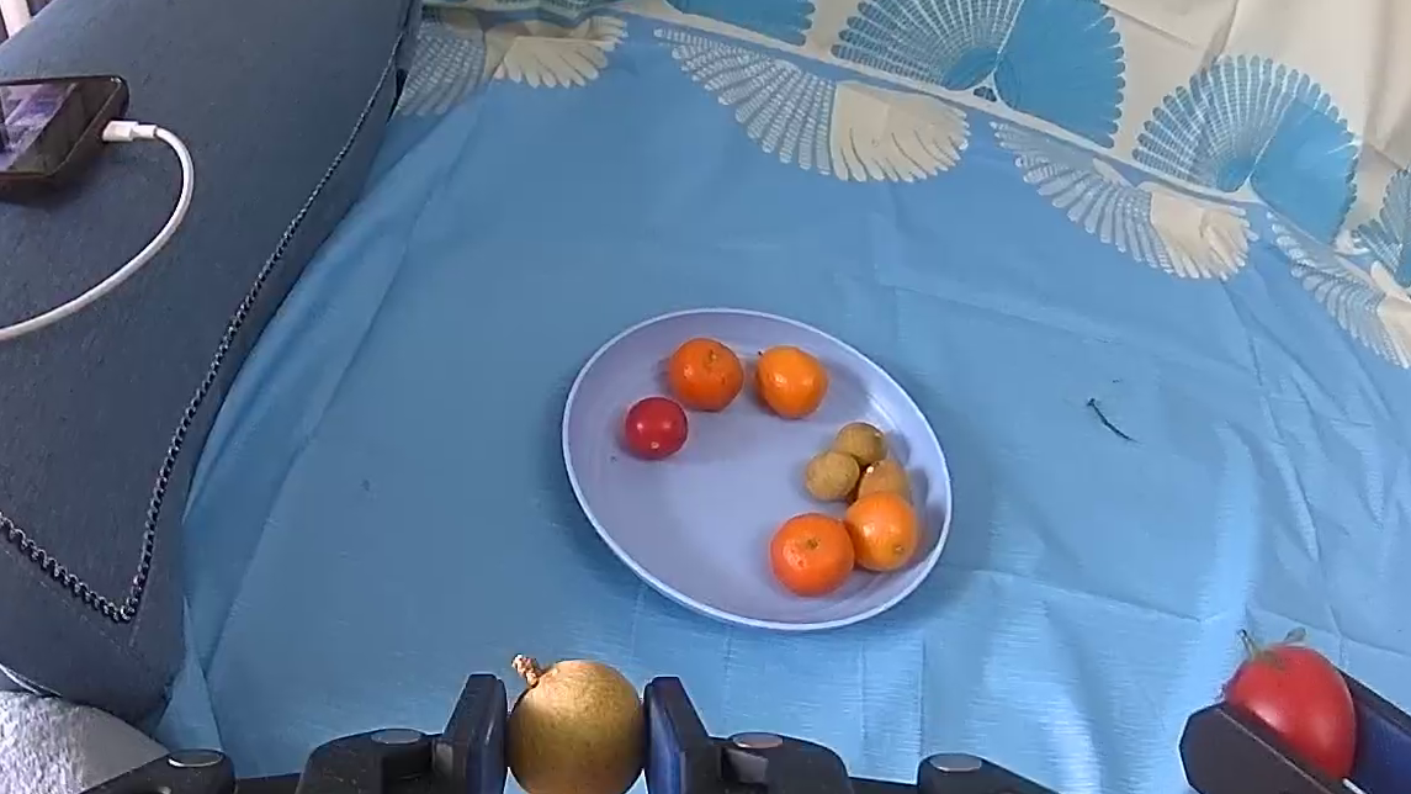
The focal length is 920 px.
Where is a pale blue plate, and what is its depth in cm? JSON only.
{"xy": [690, 523], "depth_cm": 42.4}
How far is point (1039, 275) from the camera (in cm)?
57.2
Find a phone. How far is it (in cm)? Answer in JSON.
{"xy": [12, 138], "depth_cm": 30.1}
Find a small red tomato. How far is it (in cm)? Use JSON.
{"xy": [1293, 689], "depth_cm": 12.5}
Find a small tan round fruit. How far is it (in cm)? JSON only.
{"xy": [581, 718], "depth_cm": 12.7}
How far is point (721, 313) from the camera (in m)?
0.480
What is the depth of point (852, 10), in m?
0.644
